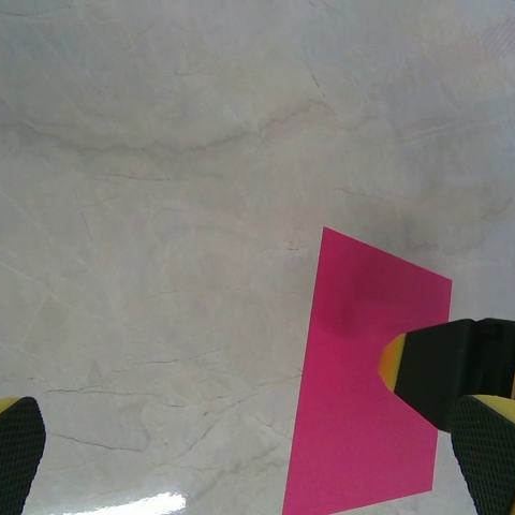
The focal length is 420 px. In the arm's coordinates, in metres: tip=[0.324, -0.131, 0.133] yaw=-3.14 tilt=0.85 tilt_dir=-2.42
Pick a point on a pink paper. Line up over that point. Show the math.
Pink paper: at (362, 445)
Where the gripper would land: (71, 355)
Error right in the image ≈ 0.210 m
Error up in the image ≈ -0.089 m
Image right, in the arm's axes = (cos(yaw), sin(yaw)) = (cos(-3.14), sin(-3.14)) = (-1.000, -0.002)
Image up, in the arm's axes = (-sin(yaw), cos(yaw)) = (0.002, -1.000)
Move = error right × image right + error up × image up = 0.210 × (-1.000, -0.002) + (-0.089) × (0.002, -1.000) = (-0.210, 0.089) m
Goal = tip + move = (0.324, -0.131) + (-0.210, 0.089) = (0.114, -0.042) m
Distance to move = √((-0.210)² + 0.089²) = 0.228 m
Lined up to begin with (within 0.02 m)? 0.228 ≥ 0.02, so no
